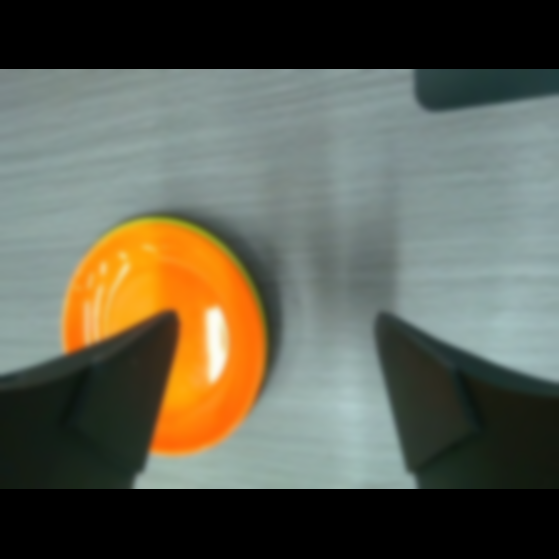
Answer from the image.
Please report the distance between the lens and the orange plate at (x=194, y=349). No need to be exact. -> 23 cm
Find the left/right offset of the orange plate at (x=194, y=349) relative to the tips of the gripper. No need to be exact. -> Left 6 cm
